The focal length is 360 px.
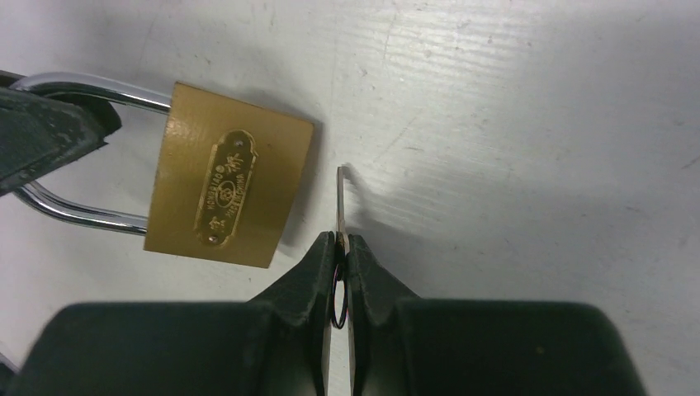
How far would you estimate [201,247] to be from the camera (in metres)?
0.142

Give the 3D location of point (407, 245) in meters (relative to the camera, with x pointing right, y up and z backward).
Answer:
(0.024, -0.019, -0.141)

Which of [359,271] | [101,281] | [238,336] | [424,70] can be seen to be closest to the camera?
[238,336]

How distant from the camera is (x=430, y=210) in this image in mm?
133

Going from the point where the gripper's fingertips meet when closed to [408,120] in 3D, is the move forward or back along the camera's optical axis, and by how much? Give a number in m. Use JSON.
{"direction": "back", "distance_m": 0.022}

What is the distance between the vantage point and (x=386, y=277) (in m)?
0.096

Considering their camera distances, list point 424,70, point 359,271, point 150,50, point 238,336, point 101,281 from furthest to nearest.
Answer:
point 101,281
point 150,50
point 424,70
point 359,271
point 238,336

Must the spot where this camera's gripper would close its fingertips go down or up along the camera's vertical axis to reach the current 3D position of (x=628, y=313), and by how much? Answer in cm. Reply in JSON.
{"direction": "down", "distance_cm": 1.9}

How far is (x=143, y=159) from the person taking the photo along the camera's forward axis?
0.200 m

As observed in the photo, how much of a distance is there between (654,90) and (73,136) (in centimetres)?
17.2

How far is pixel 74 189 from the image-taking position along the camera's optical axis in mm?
242

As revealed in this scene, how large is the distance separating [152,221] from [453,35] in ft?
0.405

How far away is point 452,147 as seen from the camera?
12.3 centimetres

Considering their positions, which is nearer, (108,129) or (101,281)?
(108,129)

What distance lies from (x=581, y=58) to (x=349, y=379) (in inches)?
6.43

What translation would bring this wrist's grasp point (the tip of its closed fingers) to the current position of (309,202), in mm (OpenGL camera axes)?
(-13, 16, -7)

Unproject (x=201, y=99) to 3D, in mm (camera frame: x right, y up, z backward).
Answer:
(-50, 33, -122)

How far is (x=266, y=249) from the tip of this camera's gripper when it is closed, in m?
0.032

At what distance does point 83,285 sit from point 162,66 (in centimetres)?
20.4

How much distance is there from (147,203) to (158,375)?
20.7 centimetres

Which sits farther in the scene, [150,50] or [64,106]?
[150,50]

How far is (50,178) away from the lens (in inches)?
9.93

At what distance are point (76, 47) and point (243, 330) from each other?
237mm

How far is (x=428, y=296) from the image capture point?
0.143 m

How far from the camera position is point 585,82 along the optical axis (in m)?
0.101

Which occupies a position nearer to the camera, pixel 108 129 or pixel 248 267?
pixel 108 129

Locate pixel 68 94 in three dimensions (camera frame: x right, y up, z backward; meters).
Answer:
(-0.095, 0.035, -0.121)
